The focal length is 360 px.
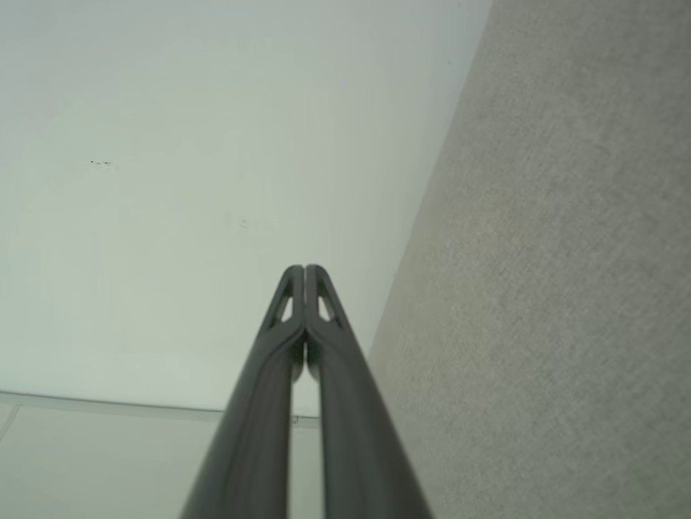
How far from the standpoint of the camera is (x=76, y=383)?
0.821 m

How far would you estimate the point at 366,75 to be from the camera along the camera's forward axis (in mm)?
518

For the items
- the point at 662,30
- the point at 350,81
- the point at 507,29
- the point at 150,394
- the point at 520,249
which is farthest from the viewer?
the point at 150,394

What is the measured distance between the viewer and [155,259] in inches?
26.68

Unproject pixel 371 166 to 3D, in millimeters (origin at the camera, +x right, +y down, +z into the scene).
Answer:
(42, -155, 600)

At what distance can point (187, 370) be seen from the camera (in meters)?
0.840

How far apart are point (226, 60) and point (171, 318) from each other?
0.555 m

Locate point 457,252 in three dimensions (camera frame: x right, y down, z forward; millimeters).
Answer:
(93, -6, 309)

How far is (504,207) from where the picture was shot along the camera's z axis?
9.80 inches

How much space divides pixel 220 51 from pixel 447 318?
47.2cm

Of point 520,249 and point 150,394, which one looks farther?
point 150,394

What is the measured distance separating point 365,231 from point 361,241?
25mm

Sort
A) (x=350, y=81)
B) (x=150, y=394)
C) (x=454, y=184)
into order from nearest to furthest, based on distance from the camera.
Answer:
(x=454, y=184) → (x=350, y=81) → (x=150, y=394)

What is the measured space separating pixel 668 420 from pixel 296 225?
22.44 inches

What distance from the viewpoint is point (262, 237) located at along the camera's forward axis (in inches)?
26.26

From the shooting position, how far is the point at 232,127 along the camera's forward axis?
0.546 m

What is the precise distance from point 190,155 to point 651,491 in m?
0.627

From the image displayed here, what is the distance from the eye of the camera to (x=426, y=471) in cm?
31.7

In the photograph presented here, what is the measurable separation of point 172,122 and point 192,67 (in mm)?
93

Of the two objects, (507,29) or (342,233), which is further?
(342,233)

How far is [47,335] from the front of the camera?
2.522 ft

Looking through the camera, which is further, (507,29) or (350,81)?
(350,81)

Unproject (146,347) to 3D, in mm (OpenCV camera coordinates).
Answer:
(-484, 216, 809)
